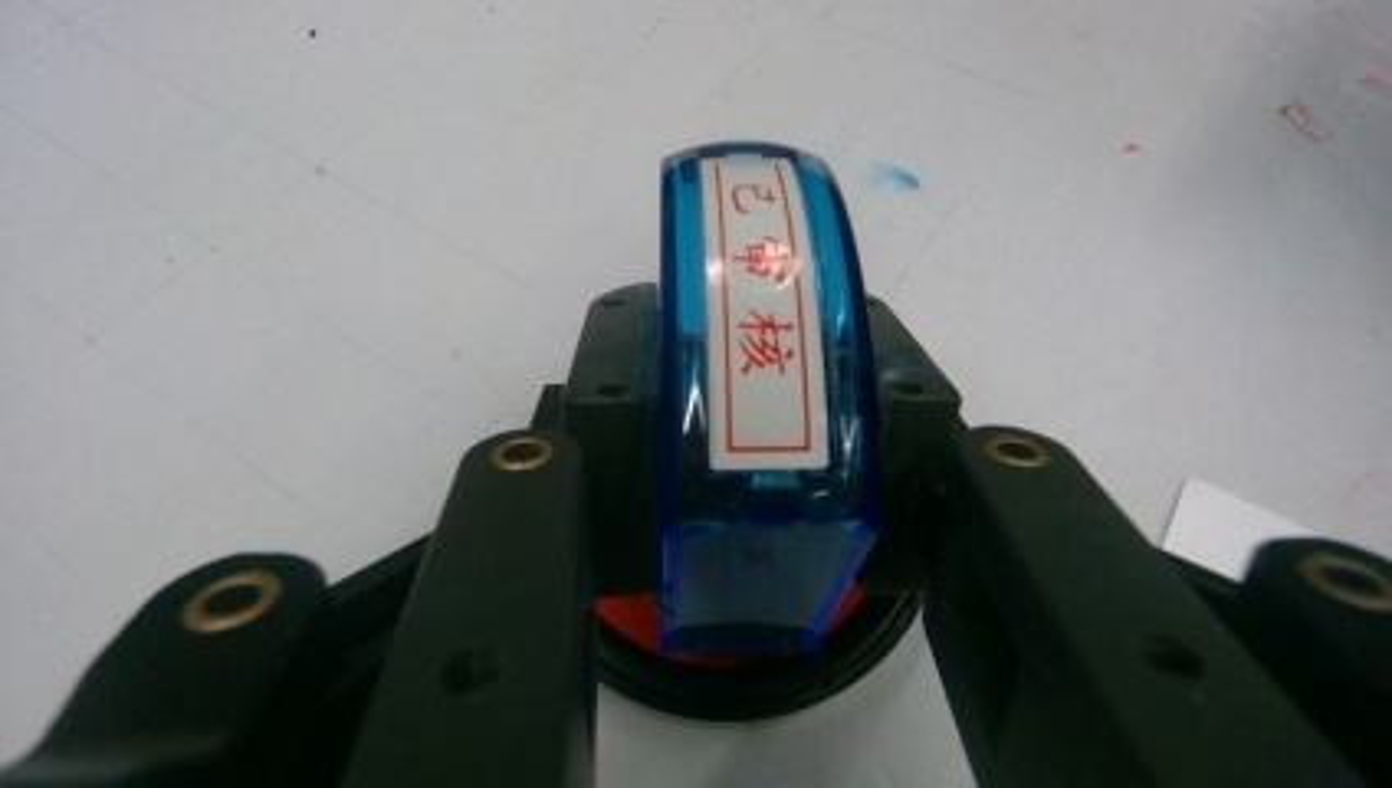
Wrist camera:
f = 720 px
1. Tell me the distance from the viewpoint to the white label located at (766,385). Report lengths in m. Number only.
0.07
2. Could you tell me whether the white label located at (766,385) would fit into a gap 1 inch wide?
Yes
